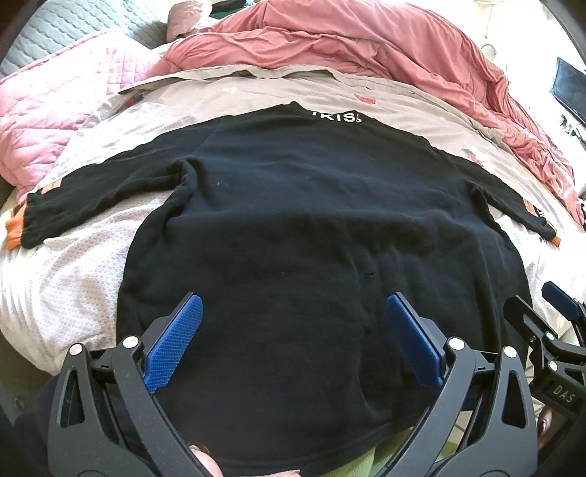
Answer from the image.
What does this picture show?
Two grippers with blue pads are positioned over a black long-sleeved garment laid flat on a bed.
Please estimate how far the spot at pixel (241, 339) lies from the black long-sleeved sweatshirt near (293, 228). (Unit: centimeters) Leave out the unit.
9.1
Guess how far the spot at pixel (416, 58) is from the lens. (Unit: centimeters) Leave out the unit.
48.6
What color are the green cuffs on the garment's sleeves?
They're orange and black, not green.
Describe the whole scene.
A dark long-sleeved top is spread out on a bed with light-colored bedding, its sleeves stretched to either side. Bunched pink fabric lies behind it, with a quilted pink piece off to the left. Dark gripper jaws with blue pads reach in from the bottom, and part of a dark screen shows at the right edge.
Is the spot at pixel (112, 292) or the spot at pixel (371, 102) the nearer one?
spot at pixel (112, 292)
